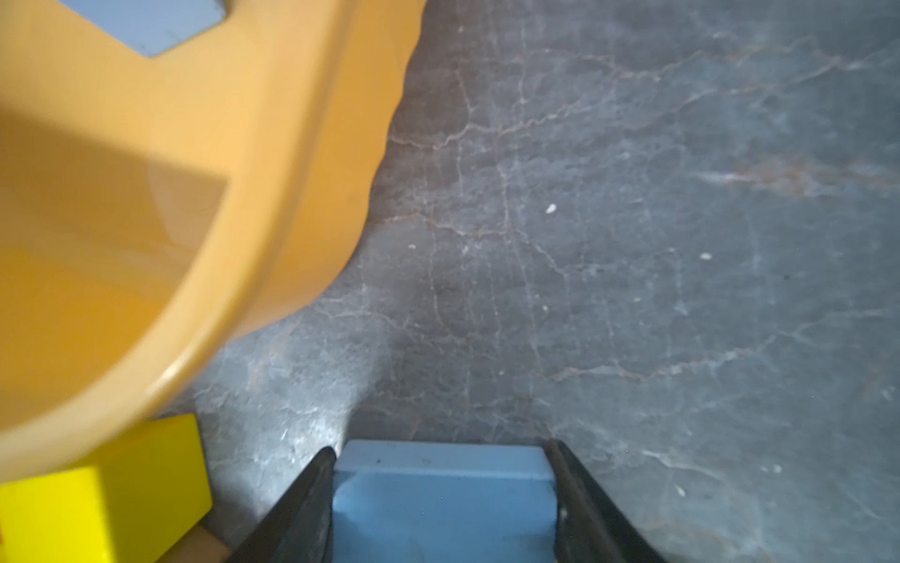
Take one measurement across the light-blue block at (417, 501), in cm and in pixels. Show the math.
Real span ≈ 5.7 cm
Edges: (333, 501), (556, 501)
Span in the image = 556 − 333 = 223 px
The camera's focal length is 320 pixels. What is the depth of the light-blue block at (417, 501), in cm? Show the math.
Depth = focal length × real span ÷ span in the image = 320 × 5.7 ÷ 223 = 8.2 cm
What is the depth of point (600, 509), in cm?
6.8
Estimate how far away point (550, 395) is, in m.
0.097
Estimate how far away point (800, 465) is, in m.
0.092
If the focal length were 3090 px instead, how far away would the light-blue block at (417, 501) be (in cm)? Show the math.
Depth = focal length × real span ÷ span in the image = 3090 × 5.7 ÷ 223 = 79.0 cm
